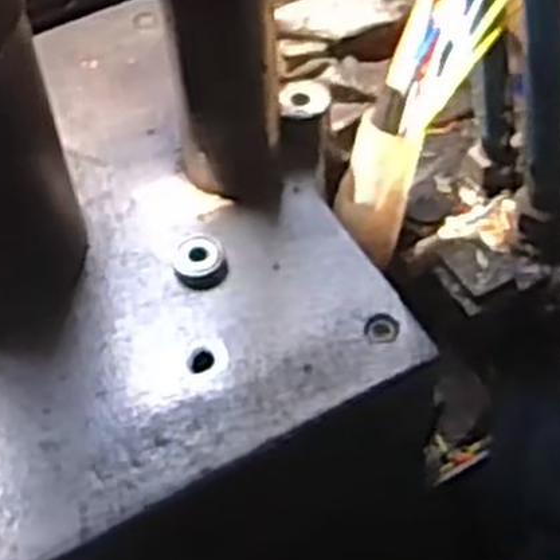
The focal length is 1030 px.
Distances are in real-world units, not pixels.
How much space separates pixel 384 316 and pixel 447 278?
0.443ft

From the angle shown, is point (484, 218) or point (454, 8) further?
point (484, 218)

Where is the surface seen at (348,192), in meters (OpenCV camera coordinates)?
(0.047, -0.060, 0.704)

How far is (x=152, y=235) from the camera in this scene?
25.15 inches

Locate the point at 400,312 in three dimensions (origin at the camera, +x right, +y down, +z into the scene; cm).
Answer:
(7.0, 1.8, 60.0)

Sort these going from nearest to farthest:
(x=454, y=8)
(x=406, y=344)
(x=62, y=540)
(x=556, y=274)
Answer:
(x=62, y=540) → (x=406, y=344) → (x=454, y=8) → (x=556, y=274)

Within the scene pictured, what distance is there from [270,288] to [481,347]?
21.0 centimetres

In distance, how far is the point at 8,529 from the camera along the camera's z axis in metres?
0.53

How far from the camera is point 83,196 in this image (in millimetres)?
655

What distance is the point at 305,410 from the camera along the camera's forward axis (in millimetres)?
565

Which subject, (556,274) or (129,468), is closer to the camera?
(129,468)

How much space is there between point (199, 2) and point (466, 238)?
28.5cm

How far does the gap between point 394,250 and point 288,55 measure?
7.53 inches

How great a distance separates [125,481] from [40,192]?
161 millimetres

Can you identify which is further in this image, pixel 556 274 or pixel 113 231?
pixel 556 274

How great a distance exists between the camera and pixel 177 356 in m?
0.59

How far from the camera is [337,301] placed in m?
0.61

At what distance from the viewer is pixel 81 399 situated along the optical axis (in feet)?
1.87

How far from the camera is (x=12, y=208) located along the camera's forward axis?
54.8 cm

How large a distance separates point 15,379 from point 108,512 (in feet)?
0.32

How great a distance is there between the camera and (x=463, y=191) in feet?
2.47

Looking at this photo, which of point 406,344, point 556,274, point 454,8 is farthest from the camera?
point 556,274

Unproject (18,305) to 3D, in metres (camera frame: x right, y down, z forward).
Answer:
(-0.150, 0.015, 0.589)
